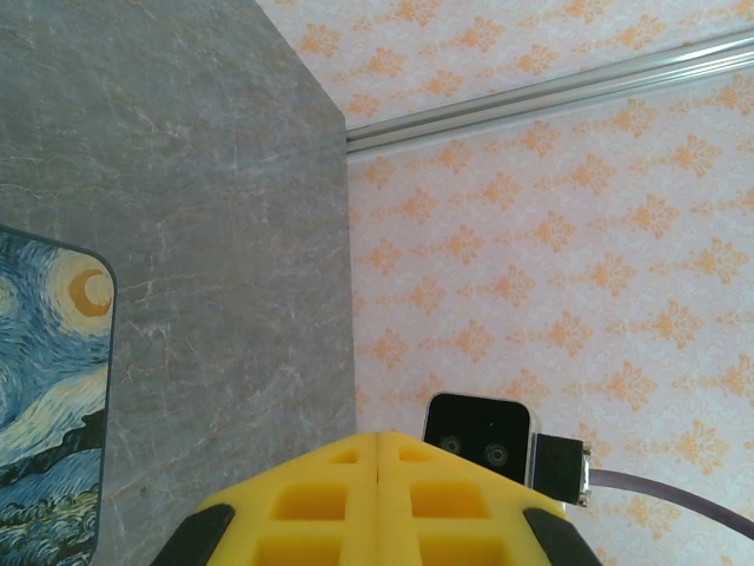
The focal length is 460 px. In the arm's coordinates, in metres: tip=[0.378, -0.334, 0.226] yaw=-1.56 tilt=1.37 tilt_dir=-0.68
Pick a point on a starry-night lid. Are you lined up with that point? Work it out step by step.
Starry-night lid: at (55, 288)
Where the gripper would land, going straight down: left of the picture
Error right in the picture ~ 0.018 m
Error up in the picture ~ 0.063 m
Picture right, in the arm's axes = (cos(yaw), sin(yaw)) = (cos(-1.56), sin(-1.56)) = (0.011, -1.000)
Picture up, in the arm's axes = (-sin(yaw), cos(yaw)) = (1.000, 0.011)
Move = error right * picture right + error up * picture up = 0.018 * (0.011, -1.000) + 0.063 * (1.000, 0.011) = (0.063, -0.017) m
Goal = tip + move = (0.378, -0.334) + (0.063, -0.017) = (0.441, -0.351) m
Length of the move = sqrt(0.063**2 + (-0.017)**2) = 0.065 m
Lined up (within 0.02 m)? 0.065 >= 0.02, so no
